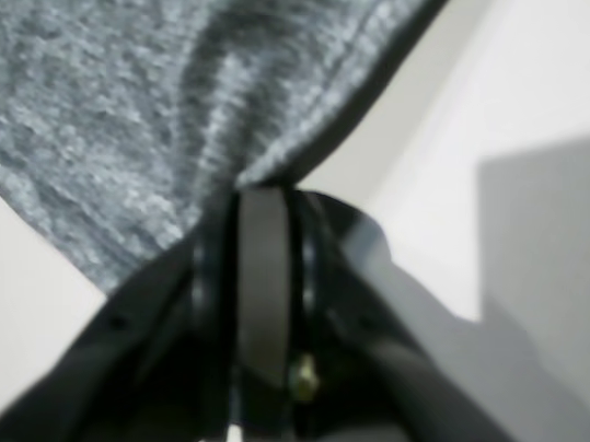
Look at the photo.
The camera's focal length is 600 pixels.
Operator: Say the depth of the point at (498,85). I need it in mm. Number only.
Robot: 89
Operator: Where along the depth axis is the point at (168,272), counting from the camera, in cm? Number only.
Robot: 9.7
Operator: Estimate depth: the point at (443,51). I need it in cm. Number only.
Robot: 9.3
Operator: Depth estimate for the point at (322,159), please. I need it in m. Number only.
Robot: 0.108
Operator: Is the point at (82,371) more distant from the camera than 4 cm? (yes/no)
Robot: Yes.
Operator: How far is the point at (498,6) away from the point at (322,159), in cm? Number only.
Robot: 3.6
